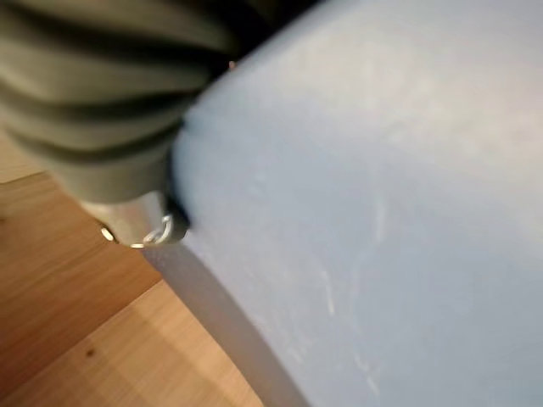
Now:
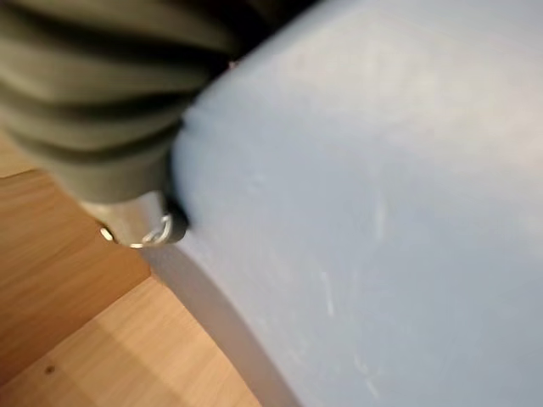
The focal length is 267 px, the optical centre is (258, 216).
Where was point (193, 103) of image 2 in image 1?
on the gripper
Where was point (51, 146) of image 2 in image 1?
on the gripper
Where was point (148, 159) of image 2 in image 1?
on the gripper
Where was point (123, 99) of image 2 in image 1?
on the gripper
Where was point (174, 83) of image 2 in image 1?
on the gripper
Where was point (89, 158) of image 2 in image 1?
on the gripper
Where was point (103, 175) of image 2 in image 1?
on the gripper
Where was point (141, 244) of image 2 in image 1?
on the gripper
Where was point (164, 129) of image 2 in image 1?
on the gripper
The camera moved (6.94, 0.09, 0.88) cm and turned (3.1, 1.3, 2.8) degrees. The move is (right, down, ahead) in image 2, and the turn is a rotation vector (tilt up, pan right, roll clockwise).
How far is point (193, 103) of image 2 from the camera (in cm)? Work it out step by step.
Same point in image 1: it moves with the camera, so can't triangulate
Depth by eye ≈ 6.7 cm
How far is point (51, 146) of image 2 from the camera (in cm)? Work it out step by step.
Same point in image 1: it moves with the camera, so can't triangulate
Depth by eye ≈ 6.3 cm
